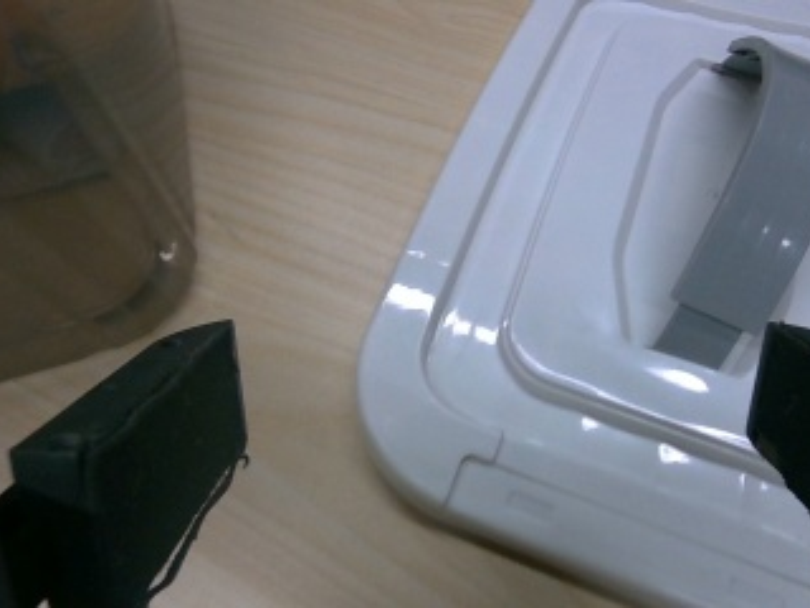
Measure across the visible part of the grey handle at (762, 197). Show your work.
Real size ≈ 8.7 cm
Opposite edges: (723, 364), (795, 58)
Apparent size = √((795 − 723)² + (364 − 58)²) = 314 px
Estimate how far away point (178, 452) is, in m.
0.07
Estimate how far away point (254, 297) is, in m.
0.17
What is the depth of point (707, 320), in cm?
14.5
